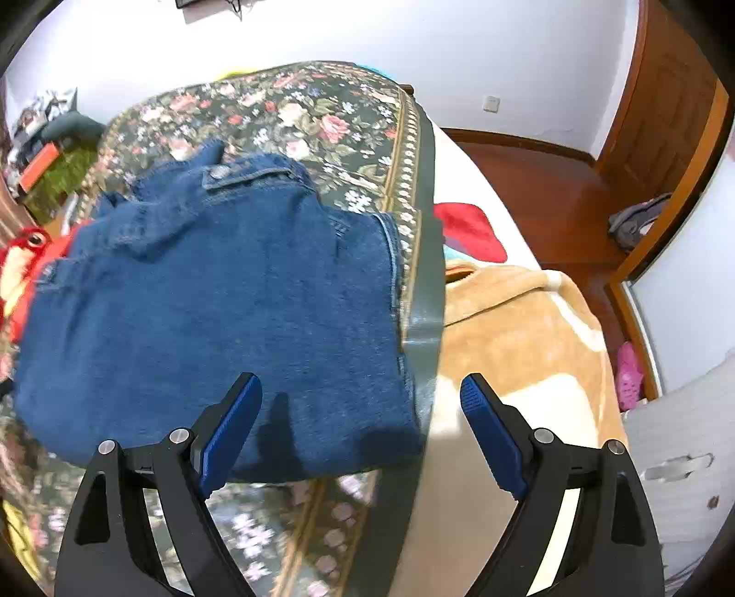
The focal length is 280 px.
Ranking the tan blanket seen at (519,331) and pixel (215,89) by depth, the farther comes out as pixel (215,89).
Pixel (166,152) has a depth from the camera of 39.2cm.
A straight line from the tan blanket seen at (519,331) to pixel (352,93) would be 45.4cm long.
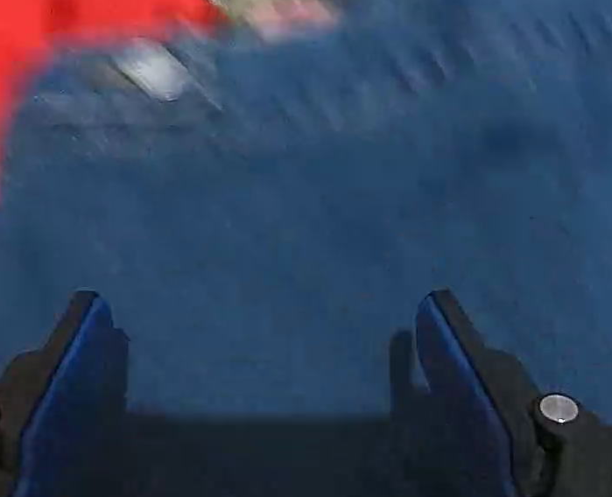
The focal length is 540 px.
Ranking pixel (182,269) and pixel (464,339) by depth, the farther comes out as pixel (182,269).
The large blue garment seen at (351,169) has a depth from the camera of 15.9cm.
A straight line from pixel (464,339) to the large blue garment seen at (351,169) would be 7.4cm long.
